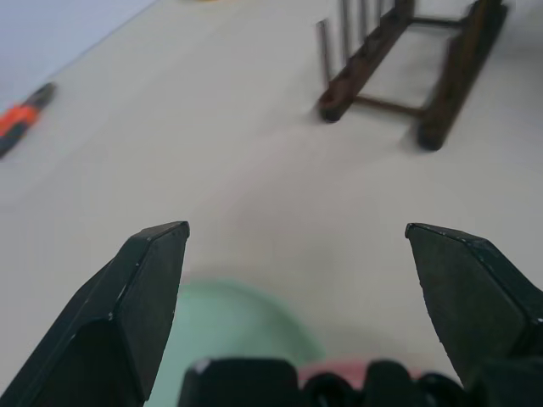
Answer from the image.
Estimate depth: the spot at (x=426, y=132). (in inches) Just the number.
10.6
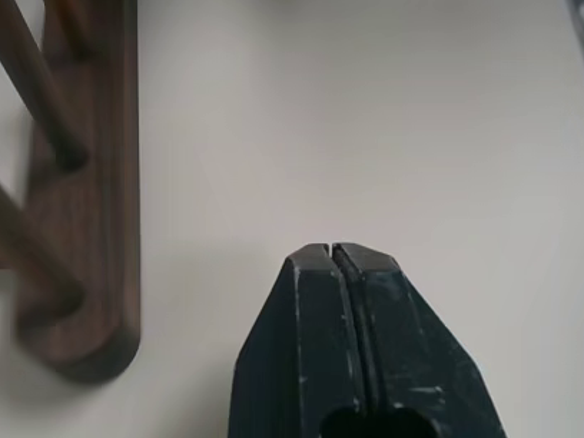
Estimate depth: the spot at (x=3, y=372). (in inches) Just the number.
5.4
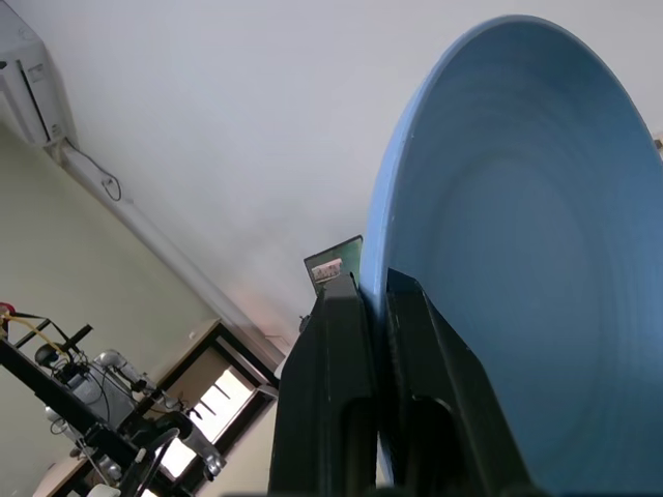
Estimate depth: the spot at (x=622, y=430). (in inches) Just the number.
6.3
